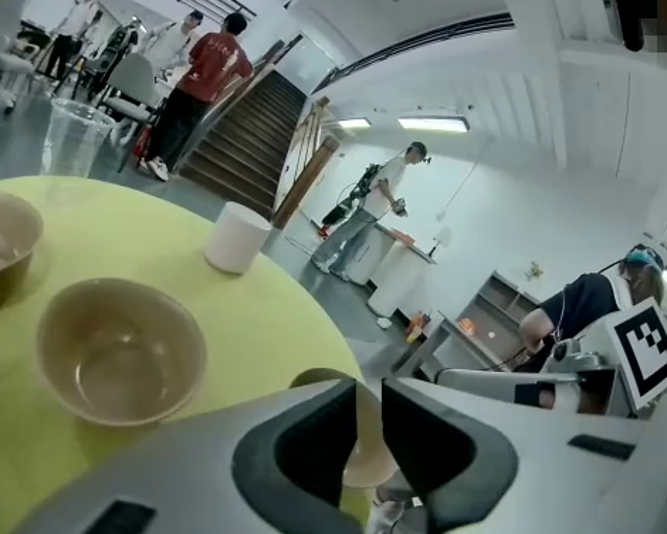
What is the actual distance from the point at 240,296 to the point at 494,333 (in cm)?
192.8

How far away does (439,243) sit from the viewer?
6.563ft

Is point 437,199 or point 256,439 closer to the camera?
point 256,439

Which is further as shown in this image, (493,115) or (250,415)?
(493,115)

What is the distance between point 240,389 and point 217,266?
20.4 cm

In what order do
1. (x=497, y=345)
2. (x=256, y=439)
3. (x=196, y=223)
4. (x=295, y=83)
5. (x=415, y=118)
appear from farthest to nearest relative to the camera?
(x=295, y=83)
(x=415, y=118)
(x=497, y=345)
(x=196, y=223)
(x=256, y=439)

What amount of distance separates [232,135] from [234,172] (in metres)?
0.737

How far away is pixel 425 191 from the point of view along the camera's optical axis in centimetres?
260.8

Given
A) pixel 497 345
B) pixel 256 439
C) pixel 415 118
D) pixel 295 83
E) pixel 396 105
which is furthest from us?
pixel 295 83

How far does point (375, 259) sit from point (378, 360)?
1365 mm

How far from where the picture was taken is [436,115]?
2096mm

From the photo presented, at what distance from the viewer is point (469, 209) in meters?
2.067

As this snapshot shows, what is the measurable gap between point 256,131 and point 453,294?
3657 mm

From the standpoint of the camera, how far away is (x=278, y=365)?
242 mm

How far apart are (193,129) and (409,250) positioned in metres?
2.477

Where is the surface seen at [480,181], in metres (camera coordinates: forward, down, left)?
(2.054, -1.036, -1.670)

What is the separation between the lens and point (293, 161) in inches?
132.86

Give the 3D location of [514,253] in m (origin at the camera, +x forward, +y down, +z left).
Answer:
(1.559, -0.145, -1.653)

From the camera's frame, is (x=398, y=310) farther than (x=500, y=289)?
Yes

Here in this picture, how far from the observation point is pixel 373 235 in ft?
7.939

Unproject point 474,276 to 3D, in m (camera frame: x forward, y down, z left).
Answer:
(1.790, 0.080, -1.353)

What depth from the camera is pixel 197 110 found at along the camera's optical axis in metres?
1.689

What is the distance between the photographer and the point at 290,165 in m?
3.340
